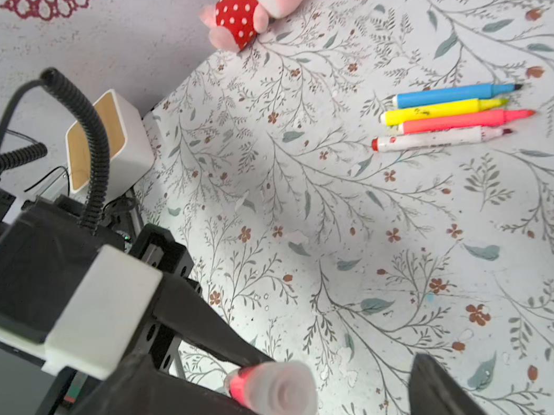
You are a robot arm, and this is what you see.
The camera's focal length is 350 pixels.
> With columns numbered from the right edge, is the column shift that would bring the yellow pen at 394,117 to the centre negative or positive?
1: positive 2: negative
1
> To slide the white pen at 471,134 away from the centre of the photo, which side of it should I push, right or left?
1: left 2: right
1
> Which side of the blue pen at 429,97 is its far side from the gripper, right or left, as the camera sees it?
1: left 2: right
2
